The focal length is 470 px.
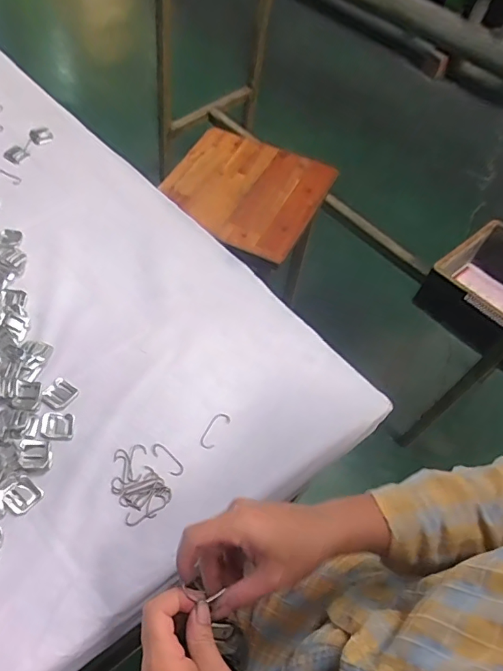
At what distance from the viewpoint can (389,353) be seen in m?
1.624

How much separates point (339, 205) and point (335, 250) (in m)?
0.115

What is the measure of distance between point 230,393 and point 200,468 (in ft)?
0.318

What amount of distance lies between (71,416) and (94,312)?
15.1 cm

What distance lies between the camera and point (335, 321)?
164.5 cm

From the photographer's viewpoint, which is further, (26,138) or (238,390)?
(26,138)

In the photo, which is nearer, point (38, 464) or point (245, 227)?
point (38, 464)

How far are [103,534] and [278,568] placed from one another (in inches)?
7.38

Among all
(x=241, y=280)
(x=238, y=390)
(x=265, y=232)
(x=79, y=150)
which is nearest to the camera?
(x=238, y=390)

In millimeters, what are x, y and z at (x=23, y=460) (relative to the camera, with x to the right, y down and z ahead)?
(-234, 126, 433)

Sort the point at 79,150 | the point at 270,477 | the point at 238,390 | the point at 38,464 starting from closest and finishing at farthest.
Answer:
the point at 38,464 < the point at 270,477 < the point at 238,390 < the point at 79,150

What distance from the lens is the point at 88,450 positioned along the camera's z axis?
46.2 centimetres

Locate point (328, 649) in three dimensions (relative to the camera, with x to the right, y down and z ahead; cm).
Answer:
(6.8, 26.9, 36.3)

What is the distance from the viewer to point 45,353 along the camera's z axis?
524 millimetres

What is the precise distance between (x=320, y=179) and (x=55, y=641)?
3.113 feet

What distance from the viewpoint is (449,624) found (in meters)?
0.264

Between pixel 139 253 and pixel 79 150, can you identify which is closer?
pixel 139 253

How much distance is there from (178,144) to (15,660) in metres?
1.571

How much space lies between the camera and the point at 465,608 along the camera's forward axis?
0.880 feet

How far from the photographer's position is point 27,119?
790 millimetres

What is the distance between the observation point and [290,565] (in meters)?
0.319

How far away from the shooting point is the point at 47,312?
1.867 ft

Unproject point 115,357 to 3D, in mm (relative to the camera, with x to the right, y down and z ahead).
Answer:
(-162, 29, 543)
